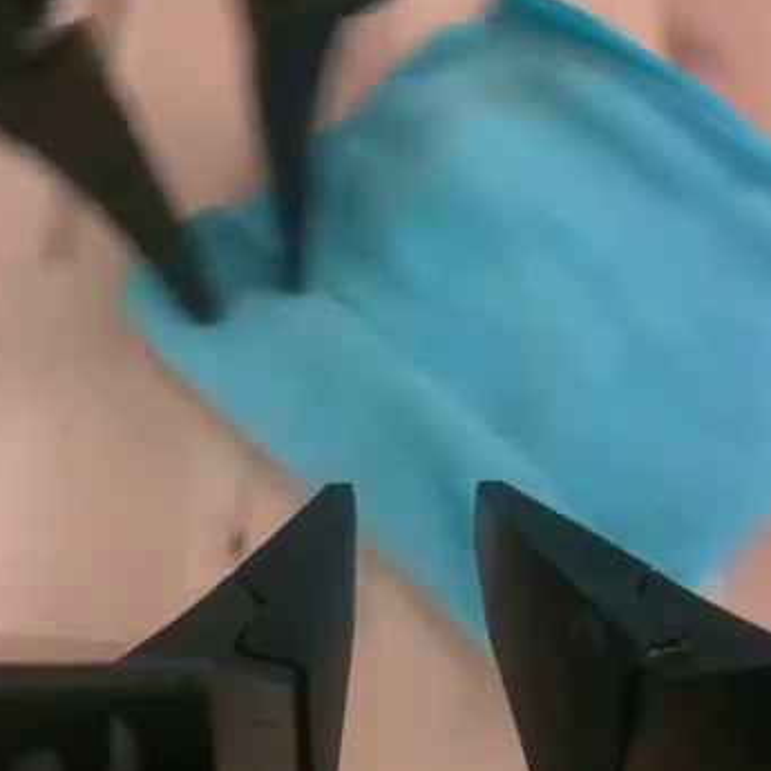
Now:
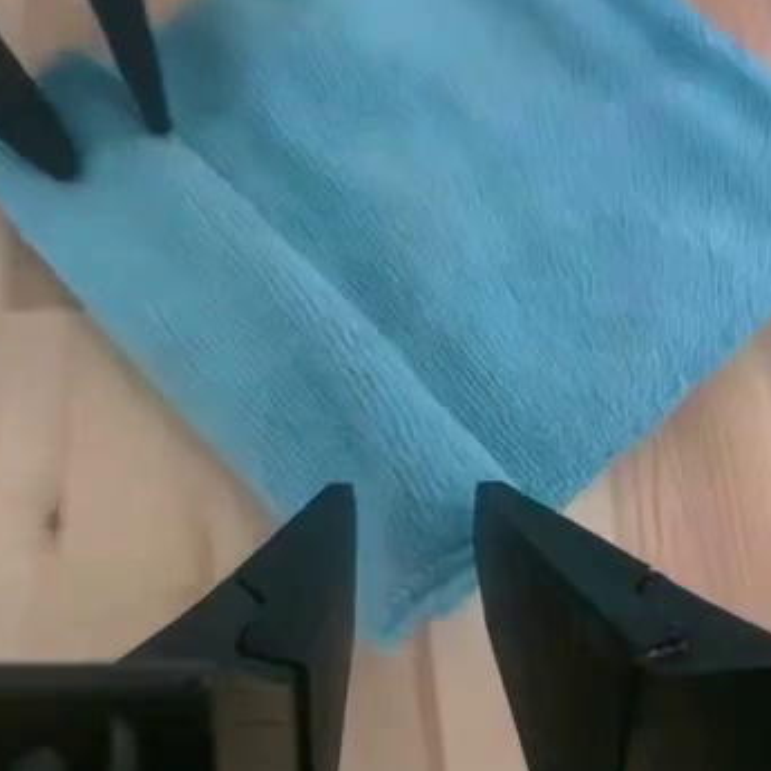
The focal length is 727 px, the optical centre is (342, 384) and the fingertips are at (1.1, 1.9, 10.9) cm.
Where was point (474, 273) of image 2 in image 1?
[590, 379]
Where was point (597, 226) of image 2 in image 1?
[699, 331]
